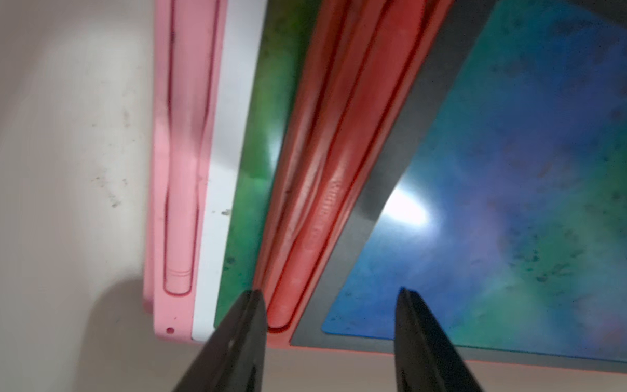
What's the camera depth reading for pixel (x=391, y=351), in m? Digits only.
0.172
Would you say pixel (x=114, y=15) sits under 0.062 m away from the camera?
no
How far would I have to move to get from pixel (x=391, y=351) to pixel (x=340, y=124) in a straight line, in m? Digits only.
0.121
How far is pixel (x=139, y=69) from me, looking through this camera, in m? Digits only.
0.094
Work out how far pixel (x=101, y=177) is from the camera's viewpoint. (in m) Digits only.
0.110
distance camera pixel (x=340, y=124)
(in m) Digits only.
0.094
Please report the distance between the lens and pixel (x=245, y=204). (in m) Digits only.
0.115
